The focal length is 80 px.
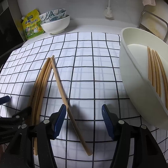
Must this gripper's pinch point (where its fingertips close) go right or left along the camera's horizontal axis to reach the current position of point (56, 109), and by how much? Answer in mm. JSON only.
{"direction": "left", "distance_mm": 53}

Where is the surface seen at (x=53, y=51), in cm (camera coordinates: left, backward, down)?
(9.4, -22.3, -10.2)

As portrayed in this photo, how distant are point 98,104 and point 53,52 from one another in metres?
0.20

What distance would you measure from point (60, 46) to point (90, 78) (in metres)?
0.16

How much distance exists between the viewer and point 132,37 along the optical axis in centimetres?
17.5

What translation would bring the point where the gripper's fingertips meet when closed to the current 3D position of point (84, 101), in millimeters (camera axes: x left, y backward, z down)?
(0, -16, -11)

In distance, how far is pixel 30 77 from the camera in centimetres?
18.2

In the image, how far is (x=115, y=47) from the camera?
21.9 centimetres

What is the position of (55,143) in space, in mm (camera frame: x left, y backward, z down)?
(51, -105, 104)

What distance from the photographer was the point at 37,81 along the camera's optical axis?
16.8cm

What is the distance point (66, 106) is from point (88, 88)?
0.05 meters

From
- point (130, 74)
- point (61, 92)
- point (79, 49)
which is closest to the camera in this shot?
point (130, 74)

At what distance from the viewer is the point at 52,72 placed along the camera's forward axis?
182 millimetres

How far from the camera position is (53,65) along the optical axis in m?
0.19

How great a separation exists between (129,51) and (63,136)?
16.6 centimetres

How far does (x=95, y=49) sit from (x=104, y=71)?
8.4cm

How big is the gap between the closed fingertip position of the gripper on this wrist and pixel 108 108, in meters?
0.04

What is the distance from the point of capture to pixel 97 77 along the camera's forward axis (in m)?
0.17

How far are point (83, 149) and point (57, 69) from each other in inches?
7.07

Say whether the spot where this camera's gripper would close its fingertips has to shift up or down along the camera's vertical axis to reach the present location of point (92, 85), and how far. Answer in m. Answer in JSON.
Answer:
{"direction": "up", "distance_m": 0.040}

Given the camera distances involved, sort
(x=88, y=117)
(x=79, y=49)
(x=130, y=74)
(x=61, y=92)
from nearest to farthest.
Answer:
(x=130, y=74) → (x=88, y=117) → (x=61, y=92) → (x=79, y=49)

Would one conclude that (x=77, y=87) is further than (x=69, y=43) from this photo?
No

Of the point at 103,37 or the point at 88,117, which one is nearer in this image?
the point at 88,117

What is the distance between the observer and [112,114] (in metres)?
0.09

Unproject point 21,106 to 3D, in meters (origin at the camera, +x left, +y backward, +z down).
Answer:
(0.151, -0.141, 0.051)

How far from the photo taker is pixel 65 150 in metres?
0.10

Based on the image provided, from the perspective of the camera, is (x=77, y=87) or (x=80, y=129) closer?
(x=80, y=129)
